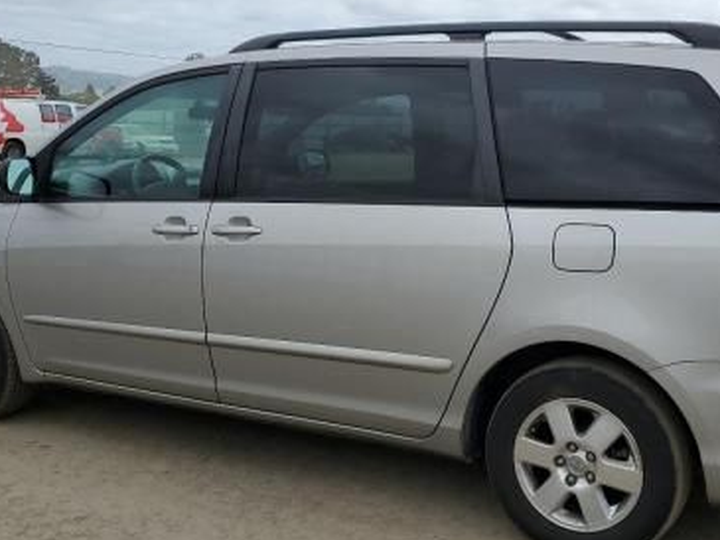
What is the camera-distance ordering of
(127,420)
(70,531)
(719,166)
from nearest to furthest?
(719,166), (70,531), (127,420)

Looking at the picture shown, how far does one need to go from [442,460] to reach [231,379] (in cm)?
103

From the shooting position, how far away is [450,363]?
12.0ft

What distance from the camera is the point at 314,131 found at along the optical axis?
4087mm

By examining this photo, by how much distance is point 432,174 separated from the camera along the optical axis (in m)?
3.76

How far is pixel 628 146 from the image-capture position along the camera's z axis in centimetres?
342

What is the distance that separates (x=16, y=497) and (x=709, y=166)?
2.83m

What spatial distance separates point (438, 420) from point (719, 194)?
124cm

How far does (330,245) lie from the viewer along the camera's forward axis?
3.89m

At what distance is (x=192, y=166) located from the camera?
437 cm

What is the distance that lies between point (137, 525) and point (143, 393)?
0.82 m

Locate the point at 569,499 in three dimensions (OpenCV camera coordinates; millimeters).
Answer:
(700, 770, 3508)

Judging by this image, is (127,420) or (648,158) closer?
(648,158)

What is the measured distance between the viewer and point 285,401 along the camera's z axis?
4.13m

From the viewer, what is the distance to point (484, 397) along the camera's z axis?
370 cm

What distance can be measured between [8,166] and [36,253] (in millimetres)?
423

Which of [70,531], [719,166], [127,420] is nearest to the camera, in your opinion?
[719,166]

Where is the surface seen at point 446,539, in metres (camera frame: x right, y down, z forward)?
(0.31, 0.96, 3.76)

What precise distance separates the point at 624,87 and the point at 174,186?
6.17ft

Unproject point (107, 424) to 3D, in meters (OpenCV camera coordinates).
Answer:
(-1.19, 0.74, 5.14)

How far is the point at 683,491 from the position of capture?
10.8ft

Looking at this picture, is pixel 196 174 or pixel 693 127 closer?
pixel 693 127

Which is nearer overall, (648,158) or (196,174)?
(648,158)
